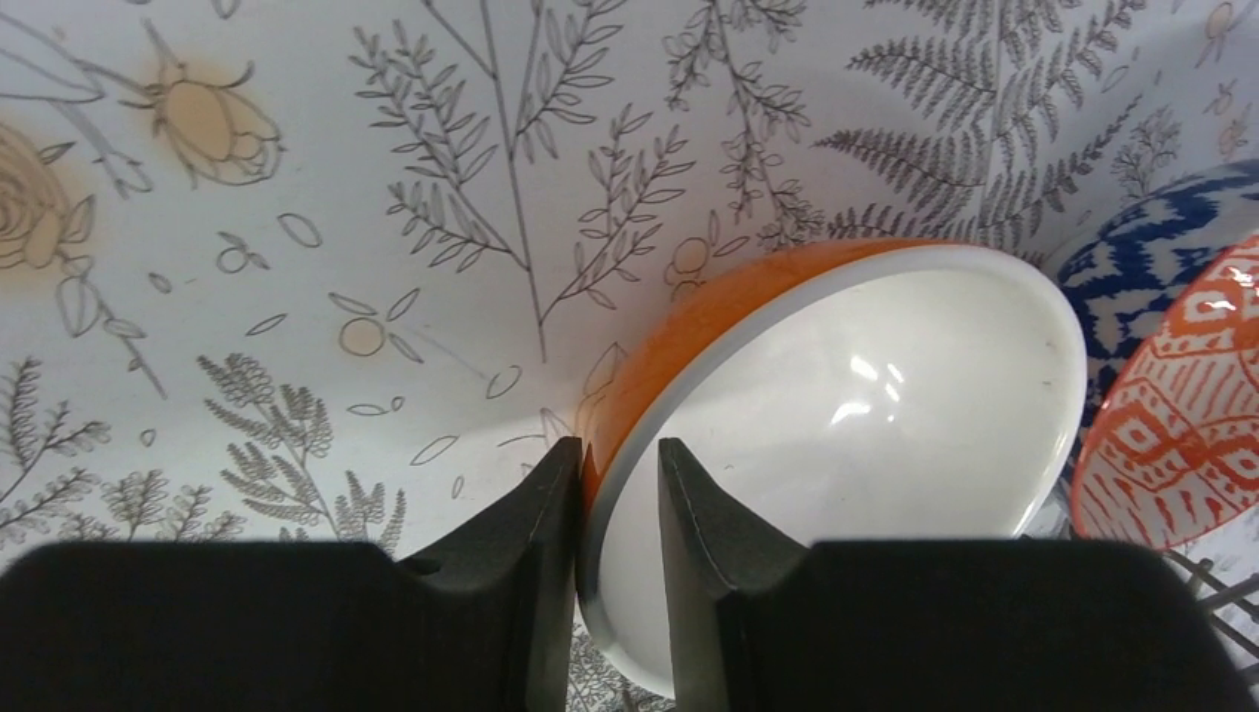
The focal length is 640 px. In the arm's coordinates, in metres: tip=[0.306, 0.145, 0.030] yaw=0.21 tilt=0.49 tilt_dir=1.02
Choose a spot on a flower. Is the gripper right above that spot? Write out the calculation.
Flower: pixel (40, 223)
Spot straight below the gripper: (597, 399)
Gap right in the image: about -0.099 m
Gap up in the image: about 0.057 m
Image right, in the arm's axes = (cos(yaw), sin(yaw)) = (cos(0.21), sin(0.21)) = (0.978, 0.208)
Image up, in the arm's axes = (-sin(yaw), cos(yaw)) = (-0.208, 0.978)
Move = gap right * image right + gap up * image up = -0.099 * (0.978, 0.208) + 0.057 * (-0.208, 0.978) = (-0.109, 0.035) m
Goal = tip + move = (0.306, 0.145) + (-0.109, 0.035) = (0.197, 0.180) m
Distance to move = sqrt((-0.109)^2 + 0.035^2) = 0.114 m
Lined up (within 0.02 m)? 0.114 >= 0.02, so no
